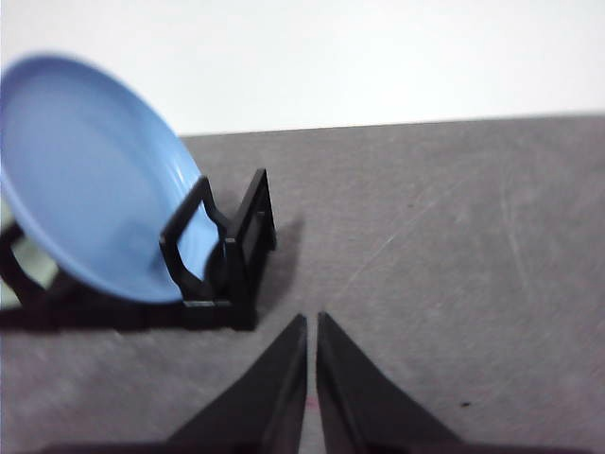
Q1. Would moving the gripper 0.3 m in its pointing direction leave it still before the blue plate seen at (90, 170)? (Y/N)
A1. N

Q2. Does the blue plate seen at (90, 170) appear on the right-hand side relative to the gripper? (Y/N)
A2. N

